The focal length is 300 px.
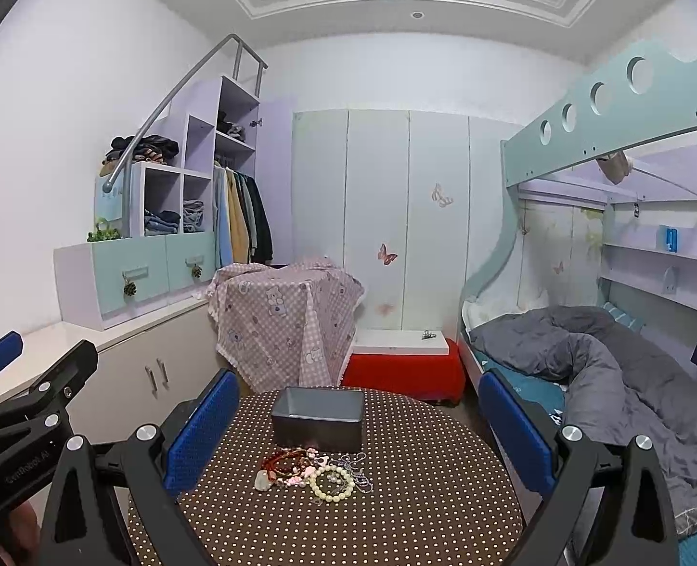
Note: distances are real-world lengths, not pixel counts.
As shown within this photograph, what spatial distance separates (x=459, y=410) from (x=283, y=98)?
7.437 ft

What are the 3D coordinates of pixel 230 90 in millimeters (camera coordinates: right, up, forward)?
(-697, 1125, 1372)

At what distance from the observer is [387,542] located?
243 mm

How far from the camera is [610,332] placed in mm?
1018

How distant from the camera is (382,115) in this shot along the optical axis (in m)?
1.690

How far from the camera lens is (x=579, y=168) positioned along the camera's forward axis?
1.457 metres

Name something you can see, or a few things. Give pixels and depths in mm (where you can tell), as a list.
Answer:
- grey open box [317, 418]: 410 mm
- pale pendant [263, 481]: 339 mm
- round dotted table [407, 526]: 264 mm
- jewelry [308, 470]: 367 mm
- bed [625, 374]
- cream bead bracelet [331, 485]

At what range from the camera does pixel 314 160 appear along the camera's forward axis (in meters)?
1.794

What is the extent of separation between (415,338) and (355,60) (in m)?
1.920

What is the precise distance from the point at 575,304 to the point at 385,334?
4.616ft

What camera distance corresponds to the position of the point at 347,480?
13.73 inches

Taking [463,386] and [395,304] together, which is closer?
[463,386]

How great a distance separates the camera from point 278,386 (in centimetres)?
125.0

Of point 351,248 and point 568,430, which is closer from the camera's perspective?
point 568,430

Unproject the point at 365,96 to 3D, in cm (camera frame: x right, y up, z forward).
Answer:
(10.4, 123.7, 168.9)

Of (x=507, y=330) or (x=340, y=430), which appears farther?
(x=507, y=330)

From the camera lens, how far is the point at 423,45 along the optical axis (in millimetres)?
1558

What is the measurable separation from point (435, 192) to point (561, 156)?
0.894 m
